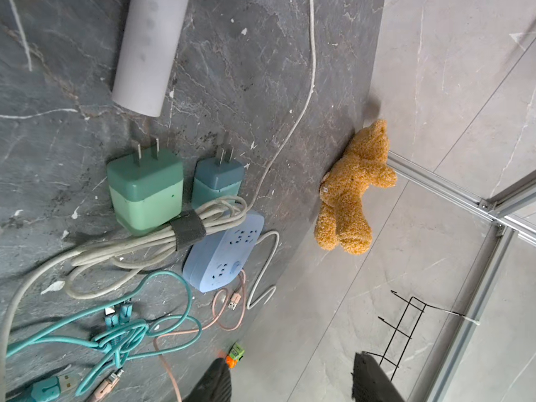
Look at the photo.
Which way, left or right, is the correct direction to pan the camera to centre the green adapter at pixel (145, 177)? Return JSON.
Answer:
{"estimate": "left"}
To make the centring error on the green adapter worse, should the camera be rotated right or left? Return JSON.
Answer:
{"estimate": "right"}
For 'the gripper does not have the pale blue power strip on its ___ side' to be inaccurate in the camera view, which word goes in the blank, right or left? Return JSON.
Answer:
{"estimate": "left"}
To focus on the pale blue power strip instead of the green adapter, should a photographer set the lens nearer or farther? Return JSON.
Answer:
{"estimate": "farther"}
